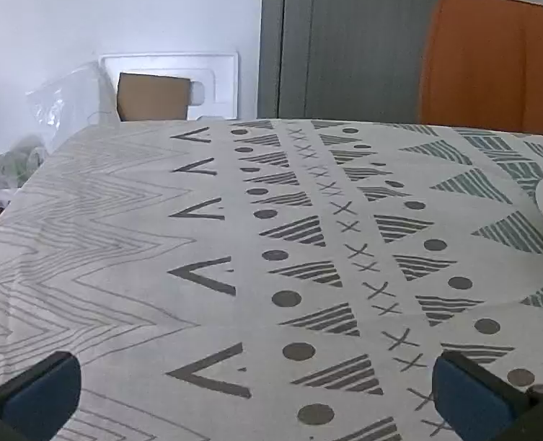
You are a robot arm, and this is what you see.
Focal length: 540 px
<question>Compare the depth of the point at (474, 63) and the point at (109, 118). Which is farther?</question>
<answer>The point at (109, 118)</answer>
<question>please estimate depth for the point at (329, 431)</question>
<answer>255mm</answer>
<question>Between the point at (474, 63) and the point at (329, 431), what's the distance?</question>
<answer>770mm</answer>
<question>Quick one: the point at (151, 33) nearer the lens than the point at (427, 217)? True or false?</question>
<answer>False</answer>
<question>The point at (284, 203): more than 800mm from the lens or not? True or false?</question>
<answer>False</answer>
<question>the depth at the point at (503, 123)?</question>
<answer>889mm</answer>
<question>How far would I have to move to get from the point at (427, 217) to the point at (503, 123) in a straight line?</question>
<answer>563mm</answer>
